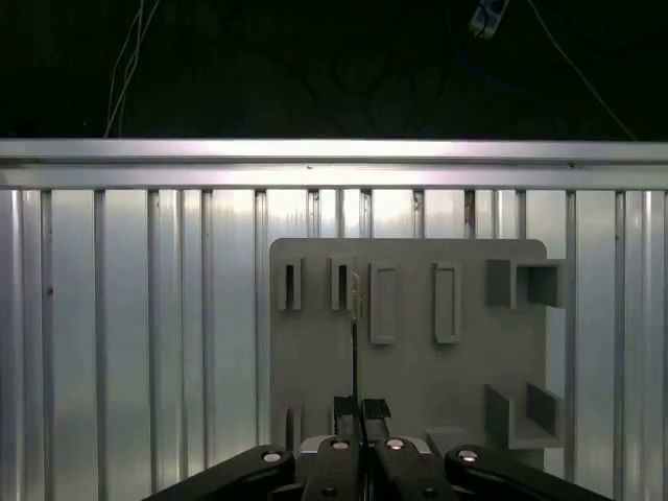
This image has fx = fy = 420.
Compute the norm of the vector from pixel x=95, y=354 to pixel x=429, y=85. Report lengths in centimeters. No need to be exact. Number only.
109

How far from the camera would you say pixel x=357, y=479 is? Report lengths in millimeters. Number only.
97

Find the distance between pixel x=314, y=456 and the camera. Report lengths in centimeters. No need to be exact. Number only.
11

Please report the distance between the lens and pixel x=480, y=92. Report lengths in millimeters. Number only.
1150

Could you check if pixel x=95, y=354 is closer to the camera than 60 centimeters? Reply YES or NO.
YES.

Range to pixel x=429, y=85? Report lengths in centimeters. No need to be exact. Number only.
114

